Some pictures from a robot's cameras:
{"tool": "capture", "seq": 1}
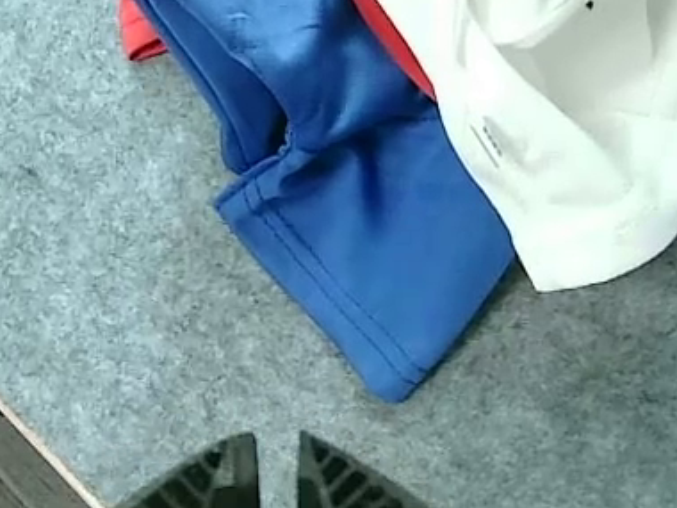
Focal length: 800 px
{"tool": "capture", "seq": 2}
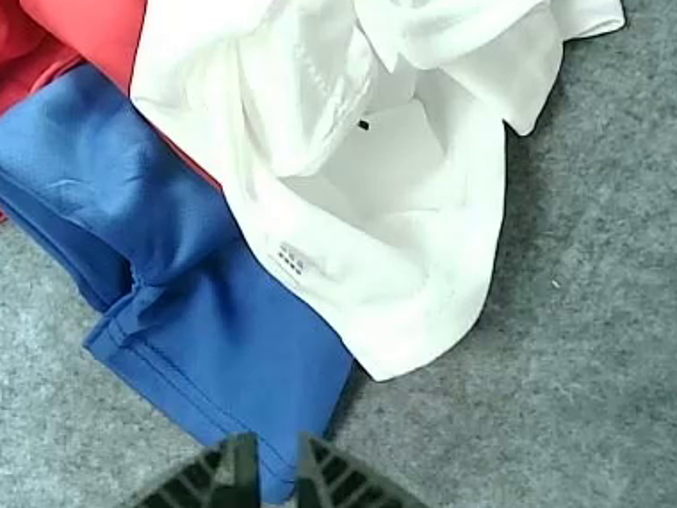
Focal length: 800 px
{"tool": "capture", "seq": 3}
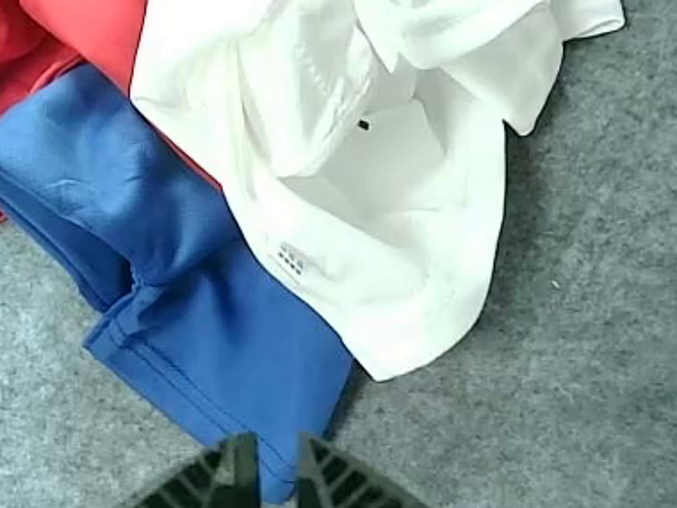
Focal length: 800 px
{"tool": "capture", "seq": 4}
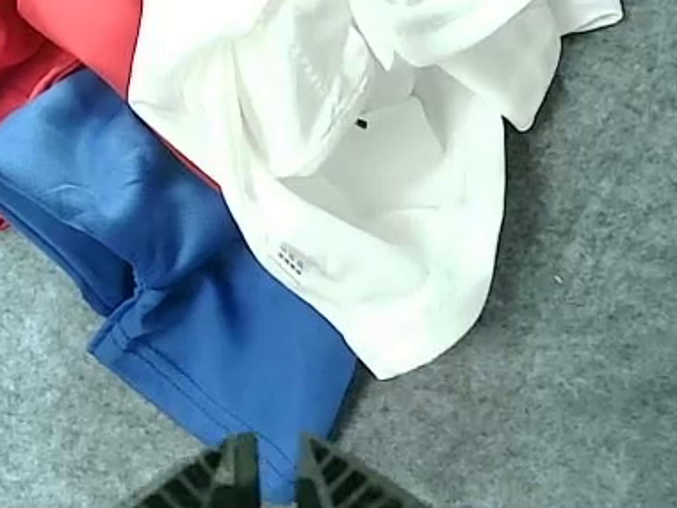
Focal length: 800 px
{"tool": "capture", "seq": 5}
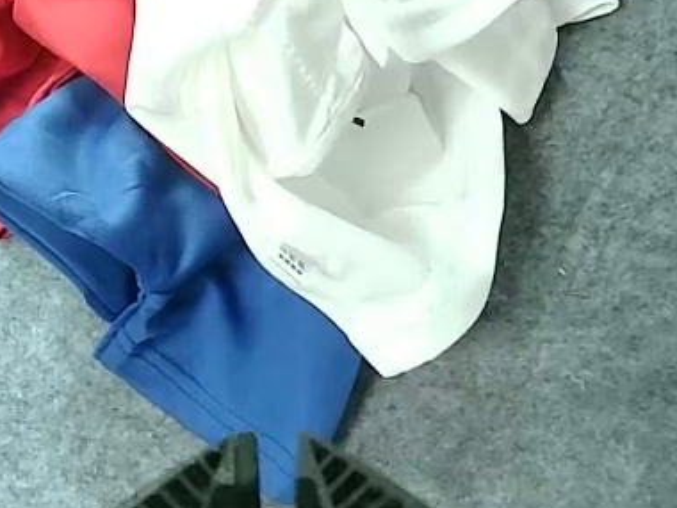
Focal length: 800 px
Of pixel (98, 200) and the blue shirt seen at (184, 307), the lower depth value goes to pixel (98, 200).
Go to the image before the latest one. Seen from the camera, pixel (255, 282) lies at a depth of 12 inches.
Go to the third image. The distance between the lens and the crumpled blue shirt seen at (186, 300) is 12 inches.
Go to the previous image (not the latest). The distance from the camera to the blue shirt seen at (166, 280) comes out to 11 inches.
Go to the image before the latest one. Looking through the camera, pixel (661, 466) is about 10 inches away.
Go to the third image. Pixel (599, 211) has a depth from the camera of 11 inches.
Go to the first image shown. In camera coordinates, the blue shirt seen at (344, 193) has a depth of 11 inches.
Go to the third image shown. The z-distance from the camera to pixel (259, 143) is 9 inches.
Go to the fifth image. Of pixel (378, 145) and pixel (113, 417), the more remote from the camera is pixel (113, 417).
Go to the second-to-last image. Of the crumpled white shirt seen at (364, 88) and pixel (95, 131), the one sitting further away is pixel (95, 131).
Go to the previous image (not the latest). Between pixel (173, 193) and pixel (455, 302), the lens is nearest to pixel (455, 302).
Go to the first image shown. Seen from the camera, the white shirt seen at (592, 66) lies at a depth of 10 inches.
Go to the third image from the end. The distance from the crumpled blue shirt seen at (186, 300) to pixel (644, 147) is 7 inches.
